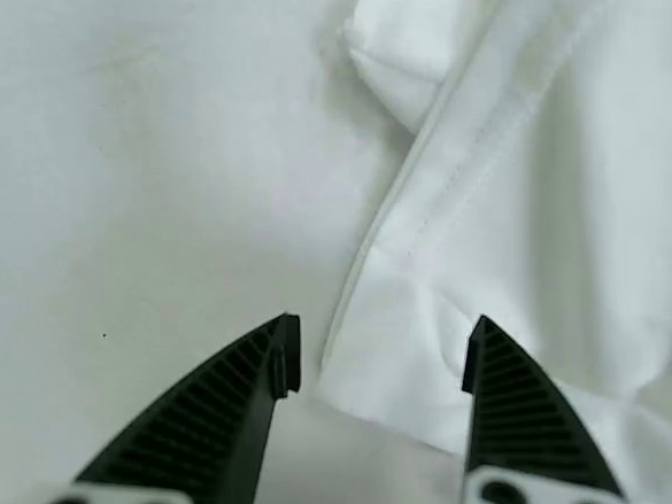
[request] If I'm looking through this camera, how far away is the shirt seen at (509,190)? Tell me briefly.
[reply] Along the camera's viewing axis, the shirt seen at (509,190) is 150 millimeters out.
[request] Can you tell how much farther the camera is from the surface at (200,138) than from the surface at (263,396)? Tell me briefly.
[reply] The surface at (200,138) sits deeper in the scene than the surface at (263,396), by 70 millimeters.
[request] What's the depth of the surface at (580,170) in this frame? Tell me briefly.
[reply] The surface at (580,170) has a depth from the camera of 144 millimeters.
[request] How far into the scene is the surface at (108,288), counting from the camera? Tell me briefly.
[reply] Looking through the camera, the surface at (108,288) is about 201 millimeters away.
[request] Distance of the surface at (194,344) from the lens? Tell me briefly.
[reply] The range from the camera to the surface at (194,344) is 192 millimeters.
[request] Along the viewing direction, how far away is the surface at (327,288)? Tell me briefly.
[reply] Relative to the camera, the surface at (327,288) sits at a depth of 172 millimeters.
